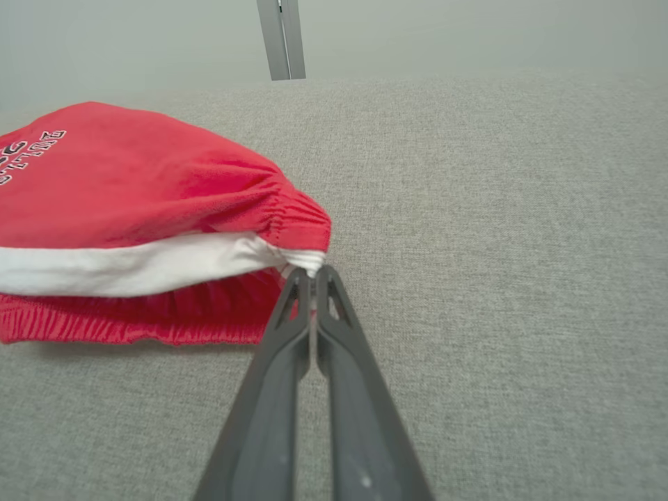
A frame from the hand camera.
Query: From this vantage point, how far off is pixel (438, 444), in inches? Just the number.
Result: 4.9
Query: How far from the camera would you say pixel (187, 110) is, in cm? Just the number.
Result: 32.4
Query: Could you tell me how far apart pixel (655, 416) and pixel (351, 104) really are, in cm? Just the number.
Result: 27.6
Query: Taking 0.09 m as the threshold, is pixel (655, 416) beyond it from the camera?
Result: yes
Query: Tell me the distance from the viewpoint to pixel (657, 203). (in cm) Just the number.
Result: 19.4
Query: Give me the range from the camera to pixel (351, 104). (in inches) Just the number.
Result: 11.9
